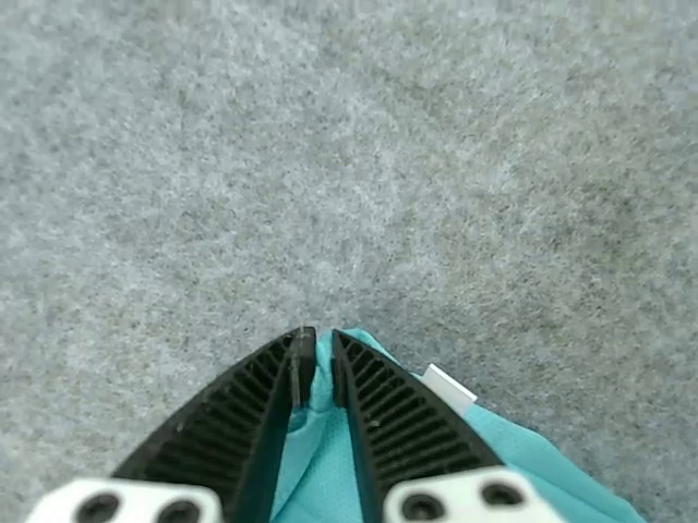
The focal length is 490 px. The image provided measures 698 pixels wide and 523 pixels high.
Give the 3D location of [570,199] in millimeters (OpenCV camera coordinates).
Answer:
(65, -16, 138)

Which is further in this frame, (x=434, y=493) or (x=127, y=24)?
(x=127, y=24)

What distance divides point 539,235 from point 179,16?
114mm

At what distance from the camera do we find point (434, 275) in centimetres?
14.1

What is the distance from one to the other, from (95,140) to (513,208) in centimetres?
11.6

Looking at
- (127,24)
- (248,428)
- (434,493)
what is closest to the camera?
(434,493)

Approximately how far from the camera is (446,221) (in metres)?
0.139

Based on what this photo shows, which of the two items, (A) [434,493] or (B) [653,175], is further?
(B) [653,175]

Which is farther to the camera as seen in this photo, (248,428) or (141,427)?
(141,427)

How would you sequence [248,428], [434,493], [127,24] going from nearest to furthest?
[434,493]
[248,428]
[127,24]

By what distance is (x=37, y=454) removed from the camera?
0.482ft

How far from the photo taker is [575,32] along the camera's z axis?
0.437 feet

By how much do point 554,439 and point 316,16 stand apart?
0.137 meters

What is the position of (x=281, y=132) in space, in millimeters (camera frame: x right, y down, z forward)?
(-15, -34, 136)

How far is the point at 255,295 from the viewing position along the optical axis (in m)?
0.141

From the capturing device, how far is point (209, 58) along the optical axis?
13.3 centimetres

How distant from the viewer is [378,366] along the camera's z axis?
114 mm

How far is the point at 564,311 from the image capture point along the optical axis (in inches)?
5.60

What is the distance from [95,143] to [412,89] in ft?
0.287

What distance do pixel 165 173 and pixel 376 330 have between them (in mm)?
74

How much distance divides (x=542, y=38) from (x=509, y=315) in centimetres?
7.6

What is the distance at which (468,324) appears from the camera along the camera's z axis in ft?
0.467

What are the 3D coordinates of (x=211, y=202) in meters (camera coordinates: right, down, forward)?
(-0.035, -0.015, 0.138)
